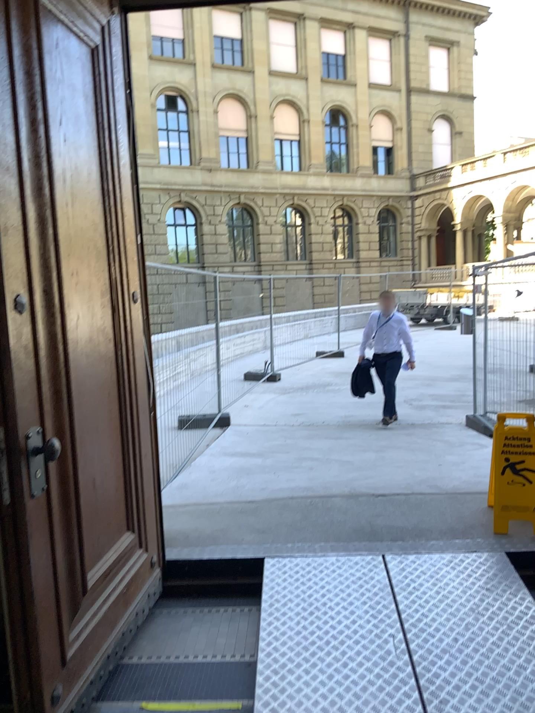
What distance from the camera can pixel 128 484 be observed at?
2.69 metres

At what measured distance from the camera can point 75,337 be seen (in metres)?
2.15

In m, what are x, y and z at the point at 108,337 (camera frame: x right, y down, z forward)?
(-0.66, -0.05, 2.47)

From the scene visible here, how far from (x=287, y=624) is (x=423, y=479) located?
2.00 metres

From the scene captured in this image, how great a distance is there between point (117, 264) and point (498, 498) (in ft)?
7.41

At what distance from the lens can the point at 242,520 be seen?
141 inches

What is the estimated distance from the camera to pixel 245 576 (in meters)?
3.05

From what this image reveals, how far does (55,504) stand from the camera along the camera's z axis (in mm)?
1943

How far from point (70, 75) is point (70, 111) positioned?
139mm

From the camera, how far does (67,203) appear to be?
2.12 m

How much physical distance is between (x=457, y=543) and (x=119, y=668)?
1.75 meters

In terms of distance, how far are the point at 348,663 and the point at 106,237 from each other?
1.94 metres

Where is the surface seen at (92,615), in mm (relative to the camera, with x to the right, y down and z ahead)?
(-648, 992, 2203)

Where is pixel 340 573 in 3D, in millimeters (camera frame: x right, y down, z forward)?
(356, 1088, 2865)

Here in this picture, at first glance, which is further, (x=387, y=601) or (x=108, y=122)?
(x=387, y=601)

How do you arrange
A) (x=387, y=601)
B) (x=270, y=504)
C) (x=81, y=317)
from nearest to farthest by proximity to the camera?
(x=81, y=317), (x=387, y=601), (x=270, y=504)

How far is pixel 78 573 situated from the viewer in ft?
6.90

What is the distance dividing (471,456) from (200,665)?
3.00 meters

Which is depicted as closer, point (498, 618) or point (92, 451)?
point (92, 451)

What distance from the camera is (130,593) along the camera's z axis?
2.60 meters

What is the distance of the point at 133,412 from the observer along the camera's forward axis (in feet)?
9.03

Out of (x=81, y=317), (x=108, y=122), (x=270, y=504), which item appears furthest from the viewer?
(x=270, y=504)
